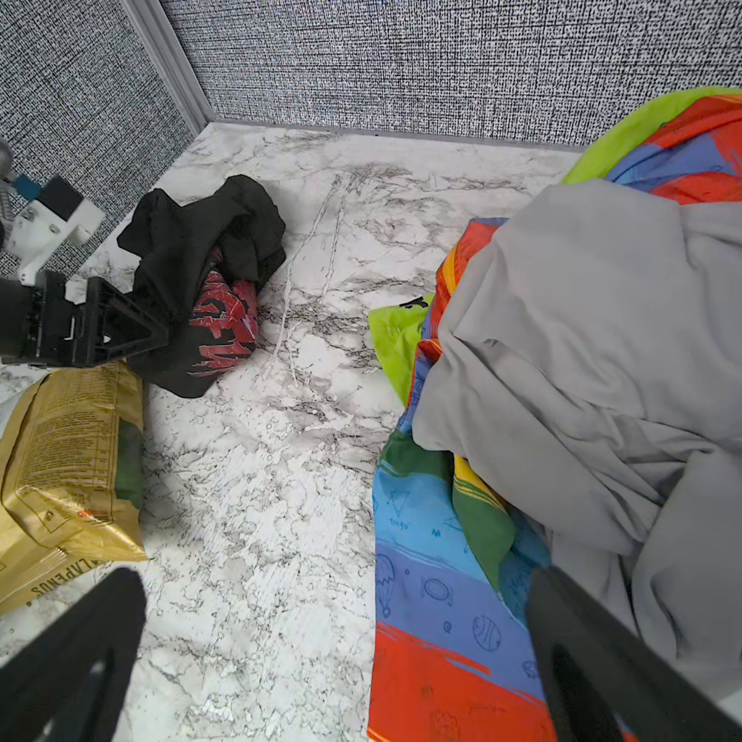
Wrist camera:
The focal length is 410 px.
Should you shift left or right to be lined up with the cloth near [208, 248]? Left.
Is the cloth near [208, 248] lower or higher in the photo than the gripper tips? Higher.
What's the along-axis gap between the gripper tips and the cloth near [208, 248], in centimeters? 37.2 cm.
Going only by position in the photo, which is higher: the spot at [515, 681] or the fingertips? The fingertips.
